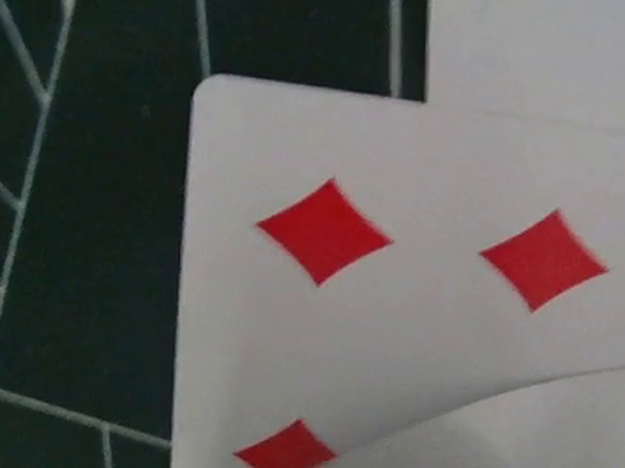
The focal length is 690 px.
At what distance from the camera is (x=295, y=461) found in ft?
0.287

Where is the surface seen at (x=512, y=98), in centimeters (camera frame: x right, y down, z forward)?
(2.2, -1.5, 7.6)

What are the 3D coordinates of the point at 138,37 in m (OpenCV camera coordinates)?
(-0.018, -0.021, 0.077)

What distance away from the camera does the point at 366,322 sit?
8.3 centimetres

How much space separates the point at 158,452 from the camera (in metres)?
0.089

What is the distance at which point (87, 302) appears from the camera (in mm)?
84

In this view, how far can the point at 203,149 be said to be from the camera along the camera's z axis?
7.8 centimetres

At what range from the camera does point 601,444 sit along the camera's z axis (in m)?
0.086

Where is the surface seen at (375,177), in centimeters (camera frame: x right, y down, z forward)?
(0.7, -0.6, 7.9)

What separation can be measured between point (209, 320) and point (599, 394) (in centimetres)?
5.0

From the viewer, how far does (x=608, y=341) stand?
0.082 meters

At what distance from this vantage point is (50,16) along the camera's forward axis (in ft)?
0.251

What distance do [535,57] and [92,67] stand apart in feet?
0.156

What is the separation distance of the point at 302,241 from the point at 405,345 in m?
0.018

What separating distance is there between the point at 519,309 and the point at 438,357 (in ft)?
0.037

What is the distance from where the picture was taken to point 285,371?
8.4 cm

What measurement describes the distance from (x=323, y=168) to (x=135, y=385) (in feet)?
0.119

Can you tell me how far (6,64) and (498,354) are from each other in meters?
0.065
